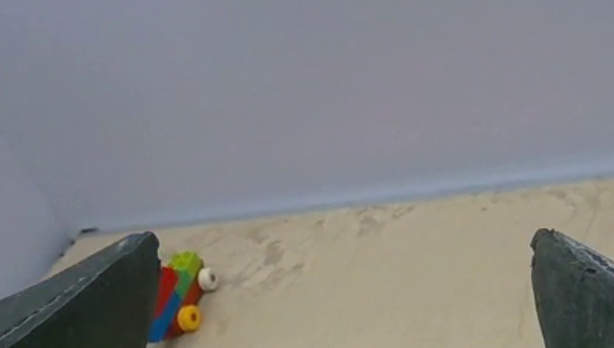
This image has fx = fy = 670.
Not the pixel distance, the real one: how far is the surface at <150, 55> from the surface at <562, 311>? Round it.
About 0.78 m.
Not the pixel distance, the real one: how far is the surface at <258, 275> from the surface at <88, 339>? Round it.
About 0.70 m.
Not the pixel distance, the real one: how far is the surface at <305, 69> from the surface at <49, 292>? Round it.
About 0.69 m.
Between the surface at <305, 69> and the surface at <49, 292>, which is further from where the shot was taken?
The surface at <305, 69>.
In terms of distance to the camera, which is greater: the surface at <562, 311> or the surface at <258, 275>?
The surface at <258, 275>.
In terms of distance to the camera, which is greater: the surface at <150, 55> or the surface at <88, 339>?
The surface at <150, 55>.
If I'm looking through this camera, how far away is the surface at <81, 310>? Round it.
About 0.11 m.
